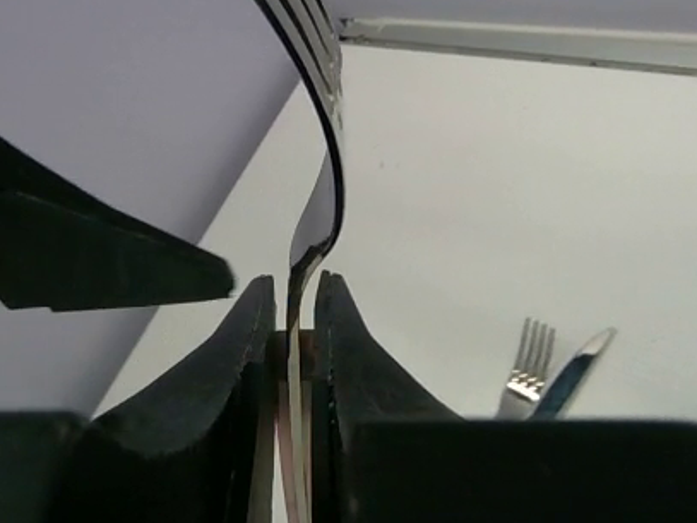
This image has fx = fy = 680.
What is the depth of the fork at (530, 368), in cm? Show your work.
Actual size ≈ 5.9 cm
Endpoints: (519, 404), (544, 324)
Size in pixels = √((544 - 519)² + (404 - 324)²) = 84 px
Depth = focal length × actual size / size in pixels = 680 × 5.9 / 84 = 47.8 cm
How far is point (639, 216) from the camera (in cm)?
48.7
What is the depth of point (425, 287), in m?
0.558
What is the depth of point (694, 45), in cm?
54.0
